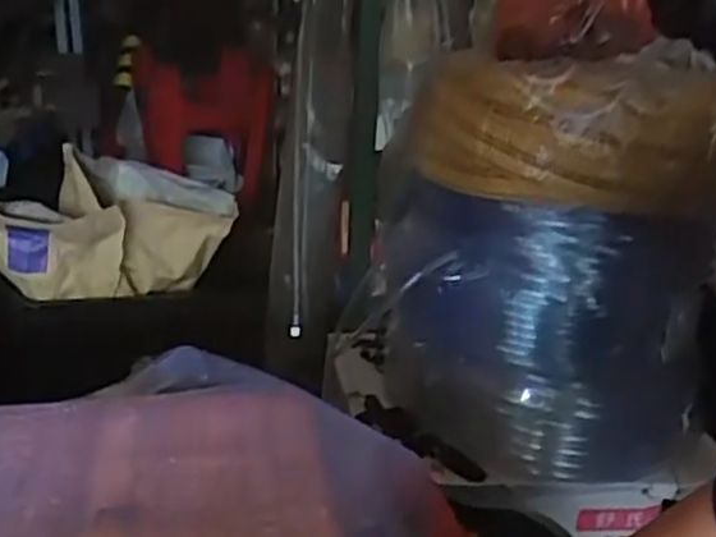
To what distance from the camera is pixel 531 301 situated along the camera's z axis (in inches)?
35.22

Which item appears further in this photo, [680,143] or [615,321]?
[615,321]

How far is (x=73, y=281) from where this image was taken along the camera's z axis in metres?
1.17

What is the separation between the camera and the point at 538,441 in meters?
0.92

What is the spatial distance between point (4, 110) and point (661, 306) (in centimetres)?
156.6

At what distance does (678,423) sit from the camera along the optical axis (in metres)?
0.95

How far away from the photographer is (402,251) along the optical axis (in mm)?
1011

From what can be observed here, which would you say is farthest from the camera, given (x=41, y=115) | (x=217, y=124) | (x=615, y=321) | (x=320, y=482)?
(x=217, y=124)

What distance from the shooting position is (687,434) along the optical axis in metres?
0.96

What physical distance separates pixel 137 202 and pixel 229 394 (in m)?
0.73

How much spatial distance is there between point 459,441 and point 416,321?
14.3 centimetres

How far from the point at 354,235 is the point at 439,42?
45.2 centimetres

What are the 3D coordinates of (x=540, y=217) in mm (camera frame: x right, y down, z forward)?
(183, -51, 863)

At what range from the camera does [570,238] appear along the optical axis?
2.891ft

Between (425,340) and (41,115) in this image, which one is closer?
(425,340)

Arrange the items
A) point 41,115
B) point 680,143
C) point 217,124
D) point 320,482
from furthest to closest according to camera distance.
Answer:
point 217,124 > point 41,115 > point 680,143 > point 320,482

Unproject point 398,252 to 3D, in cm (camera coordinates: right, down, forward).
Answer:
(4.8, -1.9, 101.1)

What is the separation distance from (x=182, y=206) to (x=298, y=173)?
219mm

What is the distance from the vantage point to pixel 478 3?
1014 mm

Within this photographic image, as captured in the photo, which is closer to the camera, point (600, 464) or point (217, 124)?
point (600, 464)

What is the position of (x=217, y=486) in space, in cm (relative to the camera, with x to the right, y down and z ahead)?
(-8.1, 12.6, 49.2)

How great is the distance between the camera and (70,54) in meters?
2.29

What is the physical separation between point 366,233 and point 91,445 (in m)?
0.97
